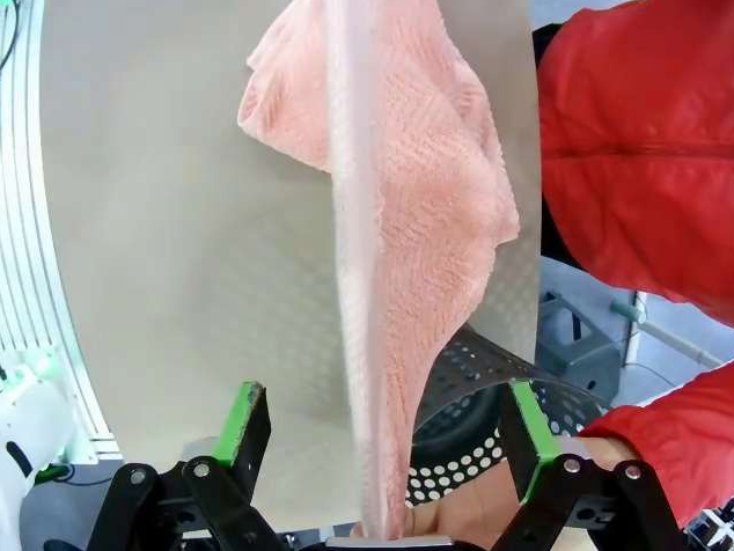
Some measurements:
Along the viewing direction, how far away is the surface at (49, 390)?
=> 543mm
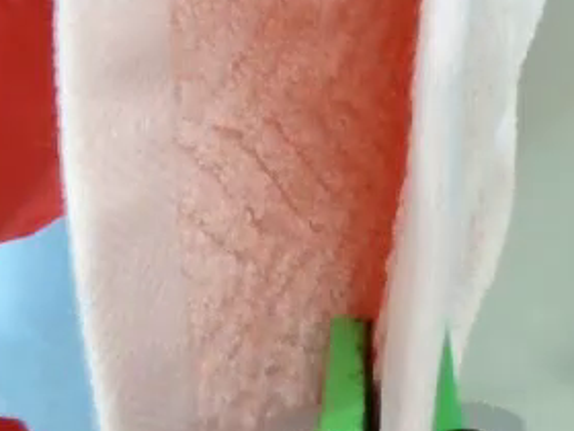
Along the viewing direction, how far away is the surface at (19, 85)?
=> 456mm
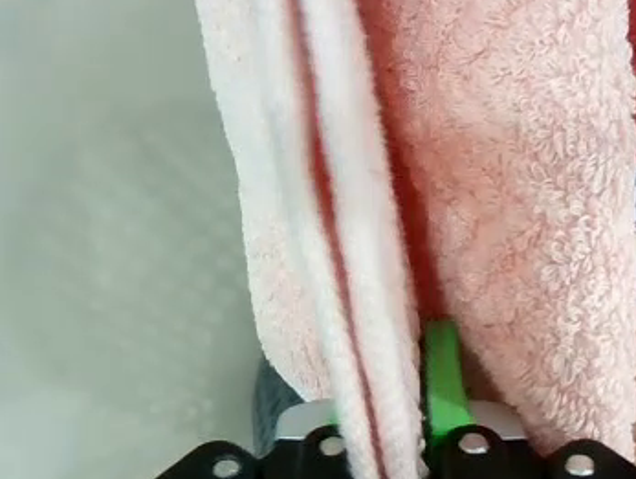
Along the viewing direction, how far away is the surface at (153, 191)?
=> 506mm
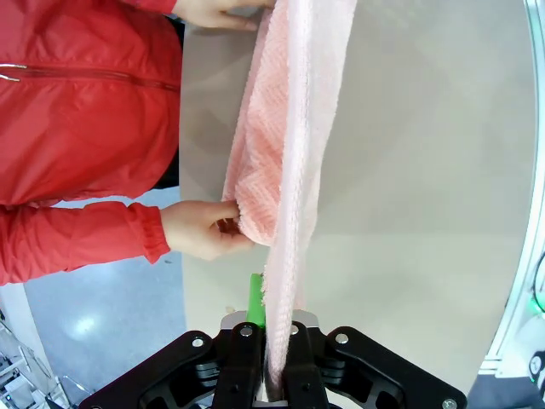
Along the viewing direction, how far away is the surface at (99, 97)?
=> 369mm
